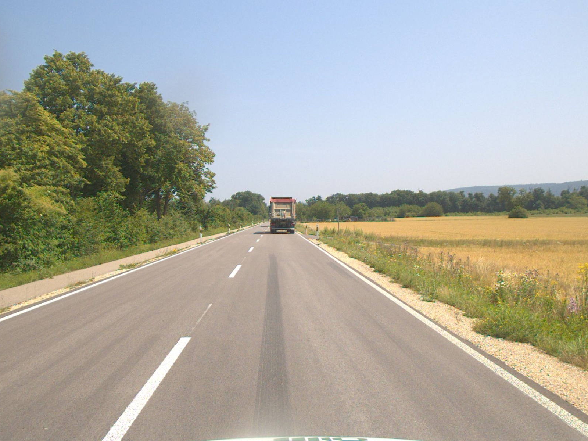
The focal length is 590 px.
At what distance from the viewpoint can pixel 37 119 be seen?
32598mm

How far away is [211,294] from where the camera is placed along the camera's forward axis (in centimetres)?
1211

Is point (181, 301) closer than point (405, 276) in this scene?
Yes

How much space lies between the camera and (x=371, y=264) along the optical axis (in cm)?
2124

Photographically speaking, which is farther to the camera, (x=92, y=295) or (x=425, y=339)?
(x=92, y=295)

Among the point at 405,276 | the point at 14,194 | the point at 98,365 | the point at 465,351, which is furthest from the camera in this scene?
the point at 14,194

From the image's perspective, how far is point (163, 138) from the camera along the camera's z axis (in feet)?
183

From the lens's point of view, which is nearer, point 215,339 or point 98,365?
point 98,365

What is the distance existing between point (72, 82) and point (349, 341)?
1468 inches

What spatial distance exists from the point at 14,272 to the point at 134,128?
80.0ft

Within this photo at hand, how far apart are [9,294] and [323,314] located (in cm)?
995

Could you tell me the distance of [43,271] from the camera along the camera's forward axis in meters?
20.2

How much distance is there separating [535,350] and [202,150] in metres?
68.9

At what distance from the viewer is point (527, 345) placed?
7.87m

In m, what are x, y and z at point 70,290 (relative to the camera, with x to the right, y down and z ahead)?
(-5.60, 1.68, 14.83)

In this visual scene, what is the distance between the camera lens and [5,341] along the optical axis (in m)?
8.00

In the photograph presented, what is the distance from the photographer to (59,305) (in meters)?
11.4

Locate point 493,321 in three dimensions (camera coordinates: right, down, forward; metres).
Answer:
(2.93, 1.41, 8.74)

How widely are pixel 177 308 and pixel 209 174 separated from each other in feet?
223

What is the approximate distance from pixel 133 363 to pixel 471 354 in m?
3.81

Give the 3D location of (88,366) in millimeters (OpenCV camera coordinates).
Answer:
(-2188, 1476, 6299)

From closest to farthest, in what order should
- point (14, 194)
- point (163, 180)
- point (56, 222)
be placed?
1. point (14, 194)
2. point (56, 222)
3. point (163, 180)

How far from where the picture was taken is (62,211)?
22936mm
